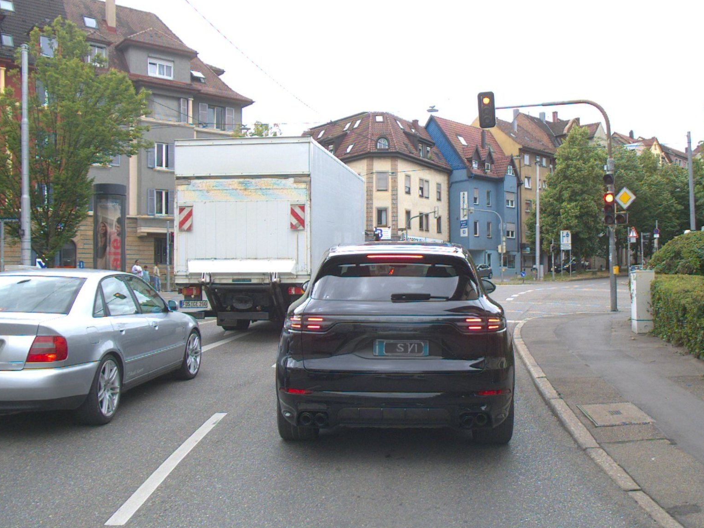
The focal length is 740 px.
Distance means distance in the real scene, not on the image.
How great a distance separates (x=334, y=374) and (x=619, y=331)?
361 inches

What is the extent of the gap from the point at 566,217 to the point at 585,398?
5743 centimetres

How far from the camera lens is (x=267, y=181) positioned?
43.6 feet

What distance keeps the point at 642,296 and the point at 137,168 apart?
46246 mm

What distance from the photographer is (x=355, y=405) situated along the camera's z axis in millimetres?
5501

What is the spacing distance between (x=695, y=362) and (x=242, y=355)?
6.66 m

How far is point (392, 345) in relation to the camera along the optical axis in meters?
5.51

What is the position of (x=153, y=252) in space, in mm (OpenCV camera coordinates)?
(-14343, -816, 54257)

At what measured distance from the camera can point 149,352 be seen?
25.7ft

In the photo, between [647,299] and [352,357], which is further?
[647,299]

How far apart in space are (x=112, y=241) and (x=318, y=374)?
30451 mm

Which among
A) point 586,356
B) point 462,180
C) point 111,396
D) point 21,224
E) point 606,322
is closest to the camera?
point 111,396

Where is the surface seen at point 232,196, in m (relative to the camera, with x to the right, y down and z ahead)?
(-2.13, -1.16, 13.38)

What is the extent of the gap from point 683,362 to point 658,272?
12.1ft

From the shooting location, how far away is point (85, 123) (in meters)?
27.9

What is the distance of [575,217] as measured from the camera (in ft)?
206

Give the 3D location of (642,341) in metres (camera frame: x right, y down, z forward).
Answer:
(4.63, 1.18, 11.64)

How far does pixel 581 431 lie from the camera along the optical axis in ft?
21.9

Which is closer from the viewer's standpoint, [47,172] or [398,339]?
[398,339]

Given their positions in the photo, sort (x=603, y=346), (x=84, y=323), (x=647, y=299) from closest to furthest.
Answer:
(x=84, y=323)
(x=603, y=346)
(x=647, y=299)

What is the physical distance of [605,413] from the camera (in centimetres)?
685

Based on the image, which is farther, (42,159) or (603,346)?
(42,159)

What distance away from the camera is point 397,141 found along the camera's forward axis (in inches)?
2786
